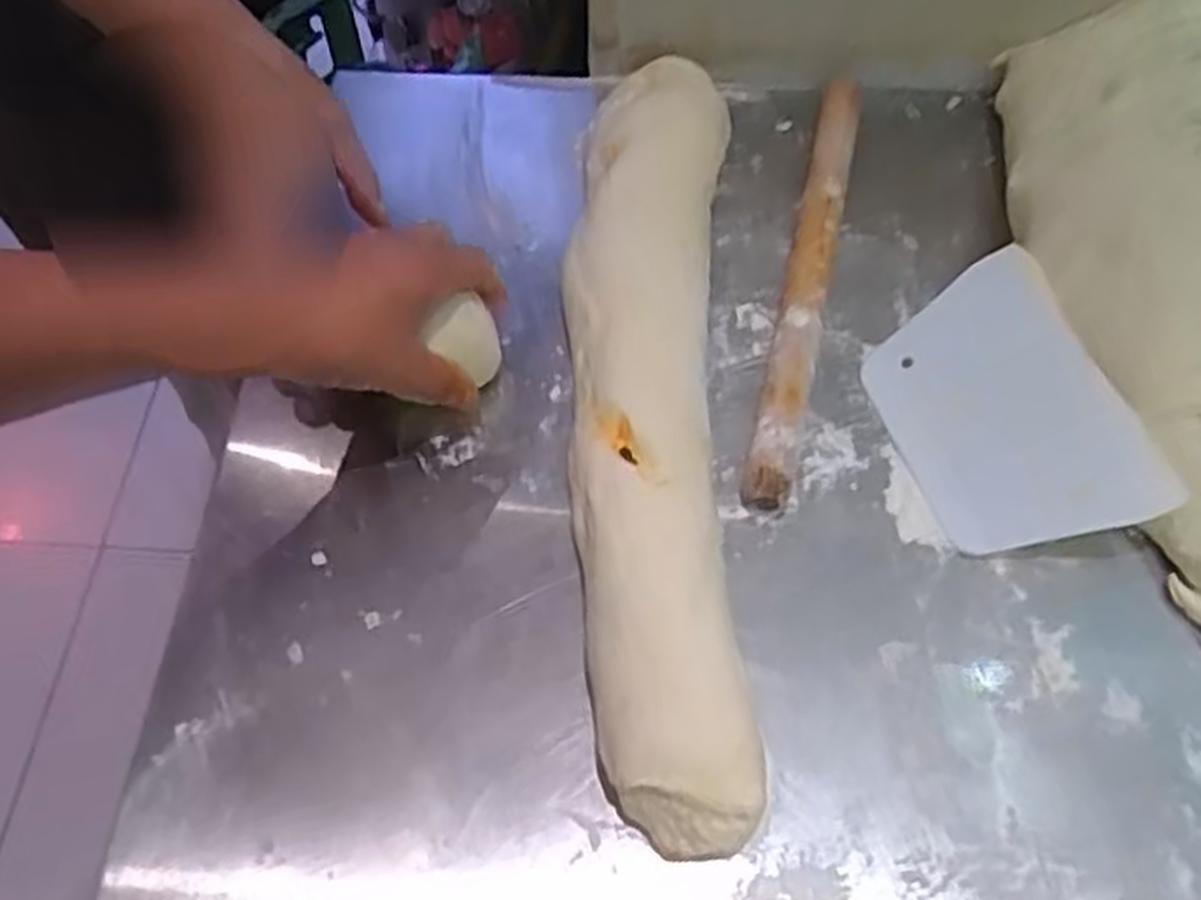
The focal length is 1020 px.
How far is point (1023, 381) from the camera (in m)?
0.482
